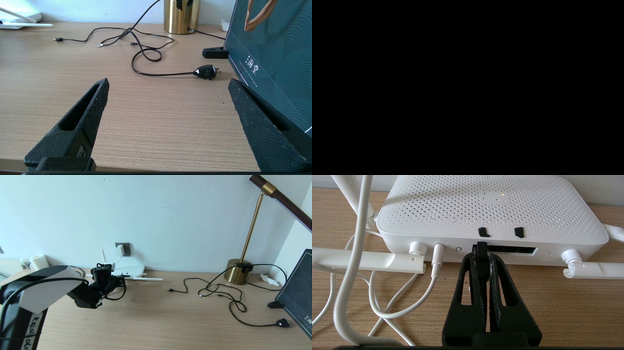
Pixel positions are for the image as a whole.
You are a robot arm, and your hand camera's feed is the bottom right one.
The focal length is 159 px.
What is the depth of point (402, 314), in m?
0.100
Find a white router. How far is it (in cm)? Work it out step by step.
Pixel: (492, 207)
Edge pixels: (379, 213), (600, 222)
Span in pixels = sqrt((600 - 379)**2 + (222 - 213)**2) = 221 px
True span ~ 19.8 cm
Distance from the camera = focal length * true span / span in pixels = 159 * 19.8 / 221 = 14.2 cm
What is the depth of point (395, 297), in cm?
12.4
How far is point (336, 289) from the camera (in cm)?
12.9
